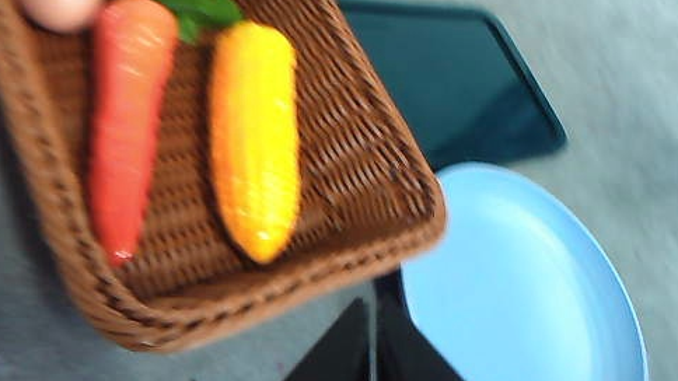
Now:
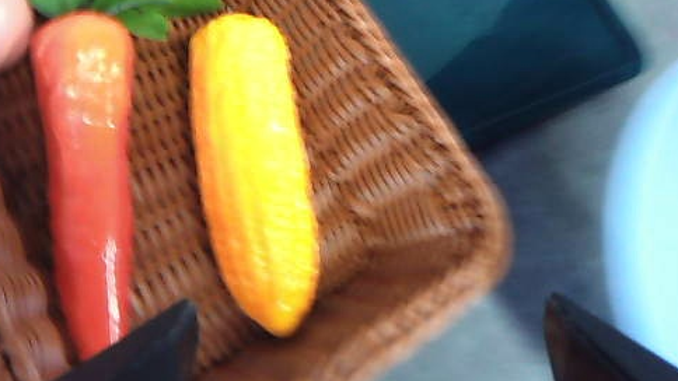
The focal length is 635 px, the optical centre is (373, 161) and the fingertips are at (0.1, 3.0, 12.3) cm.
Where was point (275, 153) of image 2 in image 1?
[276, 120]
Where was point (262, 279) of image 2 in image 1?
[255, 210]
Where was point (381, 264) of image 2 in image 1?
[346, 231]
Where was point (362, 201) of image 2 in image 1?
[335, 189]
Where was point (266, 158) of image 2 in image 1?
[269, 123]
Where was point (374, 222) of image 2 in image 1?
[343, 207]
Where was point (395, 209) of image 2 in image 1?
[362, 196]
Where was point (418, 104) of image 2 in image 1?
[391, 113]
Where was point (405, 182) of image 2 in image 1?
[373, 174]
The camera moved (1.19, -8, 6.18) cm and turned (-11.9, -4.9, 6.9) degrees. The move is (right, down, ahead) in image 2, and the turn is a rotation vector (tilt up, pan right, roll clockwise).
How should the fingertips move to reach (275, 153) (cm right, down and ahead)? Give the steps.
Match in image 1: (276, 120)
Lens distortion: small
With the camera's turn undone = (276, 120) rotated by (11.9, 4.9, -6.9) degrees = (316, -6)
Parallax in y = -6 - 153 = -159 px
Pixels from centre = -6 - 161 = -167 px
Depth = (focal length * move down - pixels from centre * move ahead) / parallax = (635 * (-8) - (-167) * 6.18) / (-159) = (-5080 - (-1032.06)) / (-159) = -4047.94 / (-159) = 25.5 cm
Right of the camera = (x - centre x) * depth / focal length = (275 - 373) * 25.5 / 635 = -3.9 cm
Down from the camera = (y - centre y) * depth / focal length = (153 - 161) * 25.5 / 635 = -0.3 cm
From the fingertips = (right, down, depth) - fingertips = (-3.9, -0.3, 25.5) - (0.1, 3.0, 12.3) = (-4.0, -3.3, 13.2) cm
Would closing now pinch that exact spot? no
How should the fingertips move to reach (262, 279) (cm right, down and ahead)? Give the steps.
Match in image 1: (255, 210)
Lens distortion: small
With the camera's turn undone = (255, 210) rotated by (11.9, 4.9, -6.9) degrees = (309, 89)
Parallax in y = 89 - 279 = -190 px
Pixels from centre = 89 - 161 = -72 px
Depth = (focal length * move down - pixels from centre * move ahead) / parallax = (635 * (-8) - (-72) * 6.18) / (-190) = (-5080 - (-444.96)) / (-190) = -4635.04 / (-190) = 24.4 cm
Right of the camera = (x - centre x) * depth / focal length = (262 - 373) * 24.4 / 635 = -4.3 cm
Down from the camera = (y - centre y) * depth / focal length = (279 - 161) * 24.4 / 635 = 4.5 cm
From the fingertips = (right, down, depth) - fingertips = (-4.3, 4.5, 24.4) - (0.1, 3.0, 12.3) = (-4.4, 1.5, 12.1) cm
Would closing now pinch that exact spot? no
